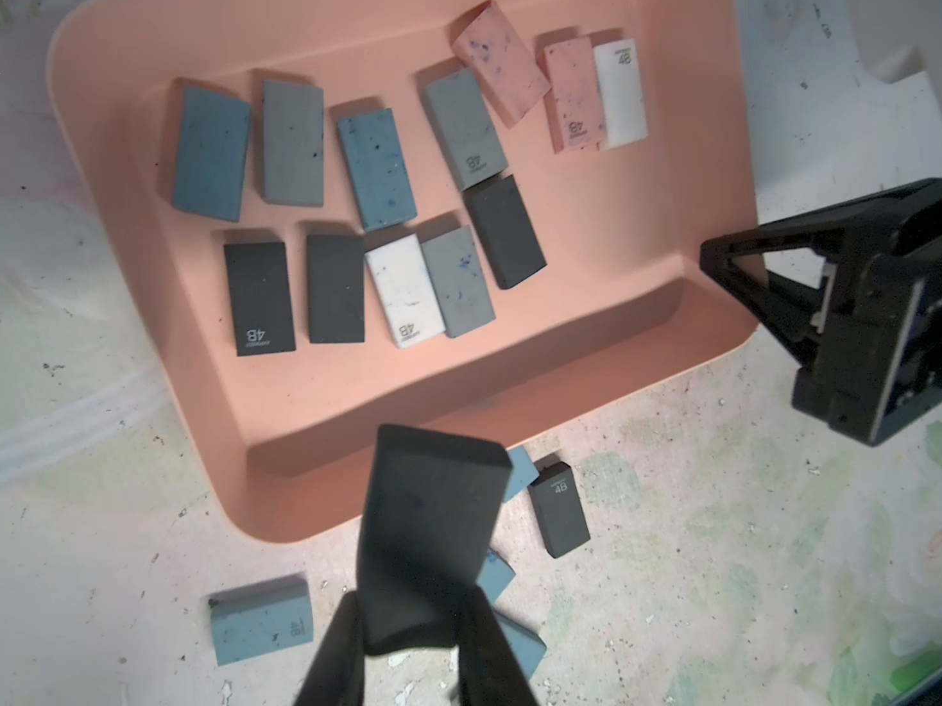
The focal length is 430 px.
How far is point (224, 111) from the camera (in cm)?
17.3
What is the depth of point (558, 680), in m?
0.266
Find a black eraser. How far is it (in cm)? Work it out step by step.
Position in the image: (333, 252)
Edge pixels: (308, 289), (363, 288)
Apparent size = √((363 - 308)² + (289 - 288)²) = 55 px
Physical size ≈ 2.4 cm
Depth = focal length × physical size / apparent size = 430 × 2.4 / 55 = 18.8 cm
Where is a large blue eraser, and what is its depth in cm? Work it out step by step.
Position in the image: (260, 616)
Edge pixels: (252, 586), (270, 651)
Apparent size = √((270 - 252)² + (651 - 586)²) = 67 px
Physical size ≈ 3.1 cm
Depth = focal length × physical size / apparent size = 430 × 3.1 / 67 = 19.9 cm
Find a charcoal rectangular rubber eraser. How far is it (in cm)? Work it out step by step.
Position in the image: (256, 263)
Edge pixels: (231, 300), (289, 294)
Apparent size = √((289 - 231)² + (300 - 294)²) = 58 px
Physical size ≈ 2.4 cm
Depth = focal length × physical size / apparent size = 430 × 2.4 / 58 = 17.8 cm
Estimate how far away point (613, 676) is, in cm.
27.7
